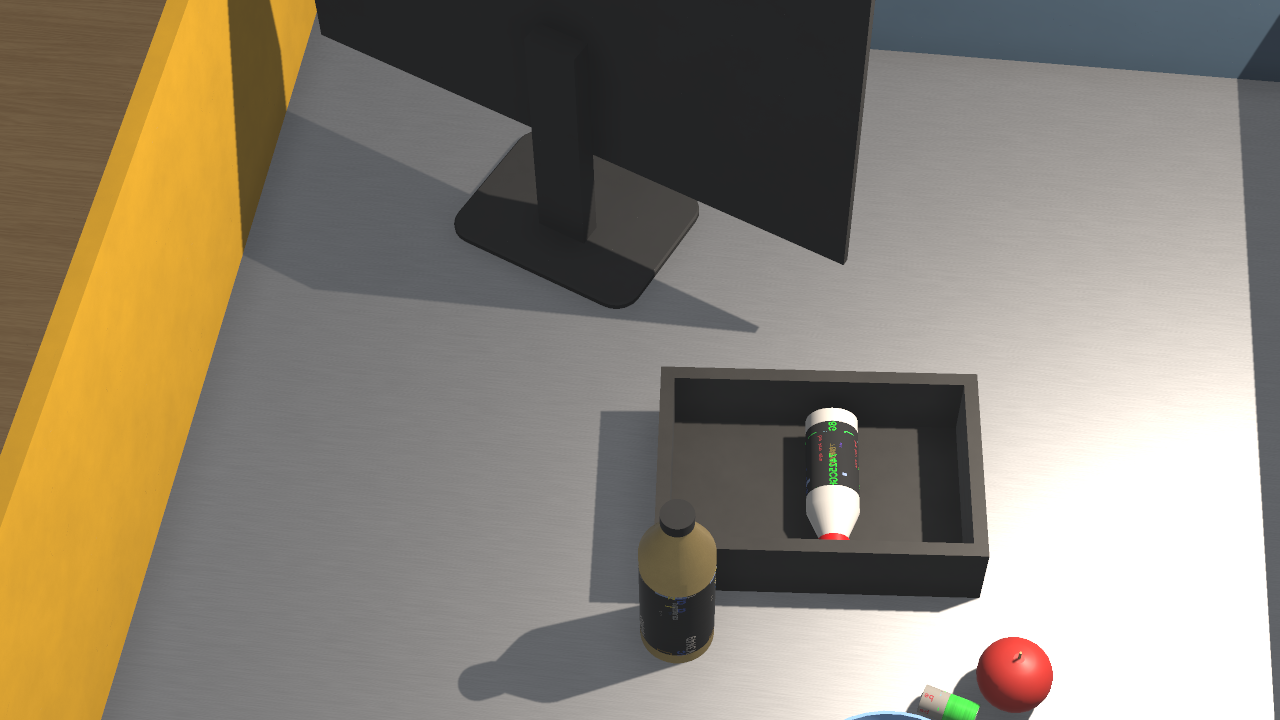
How far is the bottle near (832, 473) from me, looking through this camera (m)? Answer in a sentence.
It's roughly 1.94 m from the lens.
Say the depth of the monitor near (645, 109). Use m. Answer in a sentence.
That's 1.98 m.
Which is the closer of the two, the battery near (946, 705) or the surface at (879, 6)? Tell me briefly.
Looks like the battery near (946, 705).
What is the distance between the surface at (803, 441) and the battery near (946, 705), measured point to point (m)? Tell me briefly.
About 0.32 m.
distance from camera to the surface at (1195, 527) (m)? Answer in a sentence.
The depth is 1.96 m.
I want to know how far the surface at (1071, 138) is from the camera. Use m. Tell me briefly.
Somewhere near 2.25 m.
Please tell me the depth of the surface at (803, 441) as seen from the camera. Use m. Tell me briefly.
About 2.02 m.
